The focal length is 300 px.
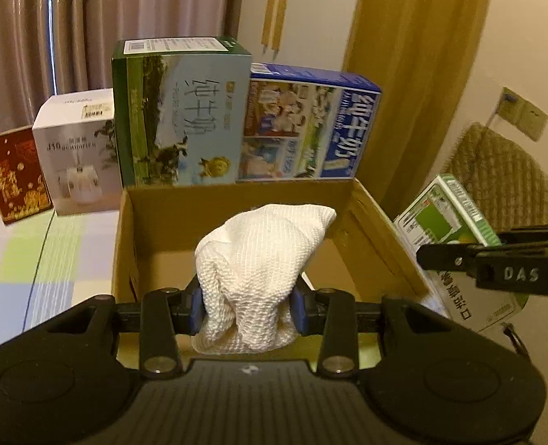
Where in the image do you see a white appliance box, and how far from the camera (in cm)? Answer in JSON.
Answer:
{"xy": [74, 153], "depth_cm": 38.1}

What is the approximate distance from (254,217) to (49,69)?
1347 millimetres

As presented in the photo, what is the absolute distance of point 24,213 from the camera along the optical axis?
408mm

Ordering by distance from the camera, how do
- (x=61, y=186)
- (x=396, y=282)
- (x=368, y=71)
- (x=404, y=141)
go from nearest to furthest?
(x=396, y=282) < (x=61, y=186) < (x=368, y=71) < (x=404, y=141)

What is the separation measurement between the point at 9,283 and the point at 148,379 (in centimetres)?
46.3

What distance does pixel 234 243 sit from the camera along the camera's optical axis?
0.442 feet

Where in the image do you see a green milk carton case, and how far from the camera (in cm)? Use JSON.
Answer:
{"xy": [180, 116], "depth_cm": 41.7}

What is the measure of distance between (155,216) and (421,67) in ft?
2.40

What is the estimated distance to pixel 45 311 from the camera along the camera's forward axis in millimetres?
322

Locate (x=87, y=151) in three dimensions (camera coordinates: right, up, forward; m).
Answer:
(-0.281, 0.105, 0.389)

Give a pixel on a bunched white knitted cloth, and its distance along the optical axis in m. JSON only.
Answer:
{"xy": [258, 263], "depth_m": 0.127}

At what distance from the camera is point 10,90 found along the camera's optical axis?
87.9cm

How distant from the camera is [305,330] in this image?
102mm

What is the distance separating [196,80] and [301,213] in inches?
12.58

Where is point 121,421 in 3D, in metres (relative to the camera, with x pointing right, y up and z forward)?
(-0.026, -0.037, 0.041)

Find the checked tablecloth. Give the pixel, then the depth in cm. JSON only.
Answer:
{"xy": [33, 255], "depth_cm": 37.6}

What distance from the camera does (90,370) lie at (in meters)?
0.05

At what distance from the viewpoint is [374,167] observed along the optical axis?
2.800 ft

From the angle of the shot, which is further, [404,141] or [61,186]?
[404,141]

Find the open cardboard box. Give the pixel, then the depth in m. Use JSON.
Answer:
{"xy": [127, 238], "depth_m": 0.320}

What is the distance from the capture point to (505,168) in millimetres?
668

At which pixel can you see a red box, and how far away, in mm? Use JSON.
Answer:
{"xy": [13, 177], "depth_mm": 358}

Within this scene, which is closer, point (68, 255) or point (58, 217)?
point (68, 255)
